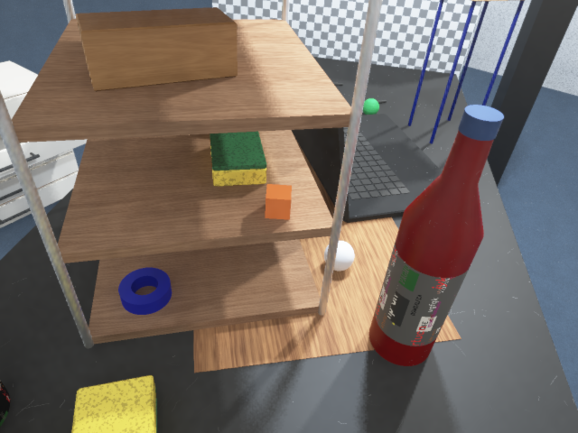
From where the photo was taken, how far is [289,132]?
628 millimetres

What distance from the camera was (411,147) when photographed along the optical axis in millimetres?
891

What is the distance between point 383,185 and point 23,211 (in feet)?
4.676

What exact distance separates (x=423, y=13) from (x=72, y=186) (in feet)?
4.758

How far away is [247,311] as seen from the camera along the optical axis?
0.534 metres

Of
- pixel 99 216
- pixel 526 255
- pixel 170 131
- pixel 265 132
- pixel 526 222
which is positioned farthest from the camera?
pixel 526 222

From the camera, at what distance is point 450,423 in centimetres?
45.3

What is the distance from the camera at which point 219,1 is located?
1.281m

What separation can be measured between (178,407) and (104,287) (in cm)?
19.1

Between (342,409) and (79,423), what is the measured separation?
260 millimetres

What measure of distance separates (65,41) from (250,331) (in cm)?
39.5

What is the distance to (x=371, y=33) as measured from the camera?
33.6 centimetres

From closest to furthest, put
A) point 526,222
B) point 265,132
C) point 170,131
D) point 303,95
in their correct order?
point 170,131
point 303,95
point 265,132
point 526,222

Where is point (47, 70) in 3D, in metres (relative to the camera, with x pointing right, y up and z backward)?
(-0.233, 0.141, -0.415)

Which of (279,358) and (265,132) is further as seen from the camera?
(265,132)

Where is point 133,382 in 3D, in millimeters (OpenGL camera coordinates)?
(-158, -169, -437)

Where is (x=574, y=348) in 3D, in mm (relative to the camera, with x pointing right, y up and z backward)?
(890, -412, -1341)

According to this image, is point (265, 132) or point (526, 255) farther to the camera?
point (526, 255)

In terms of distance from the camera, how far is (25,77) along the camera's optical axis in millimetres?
1560

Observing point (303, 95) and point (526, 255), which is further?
point (526, 255)

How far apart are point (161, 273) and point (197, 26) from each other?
303mm

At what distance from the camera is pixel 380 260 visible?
63.9 cm

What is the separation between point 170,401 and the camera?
0.452 meters
